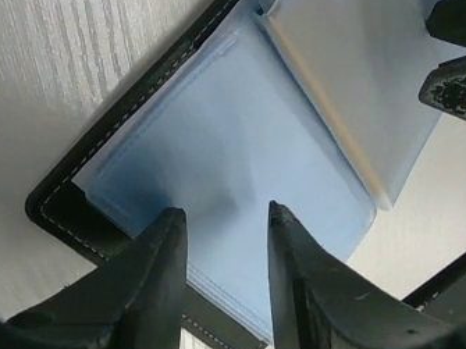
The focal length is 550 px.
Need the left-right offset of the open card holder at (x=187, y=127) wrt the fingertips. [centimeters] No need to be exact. Left: 1 cm.
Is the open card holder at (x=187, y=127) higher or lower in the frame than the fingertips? Higher.
